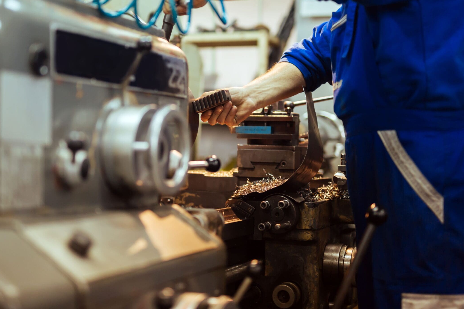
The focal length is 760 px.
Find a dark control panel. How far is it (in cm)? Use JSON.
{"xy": [116, 63], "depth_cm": 152.6}
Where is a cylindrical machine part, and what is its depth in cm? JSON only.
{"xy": [145, 150], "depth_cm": 144.9}
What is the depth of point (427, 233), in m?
1.872
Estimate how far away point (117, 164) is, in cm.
146.9
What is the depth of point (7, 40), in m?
1.325
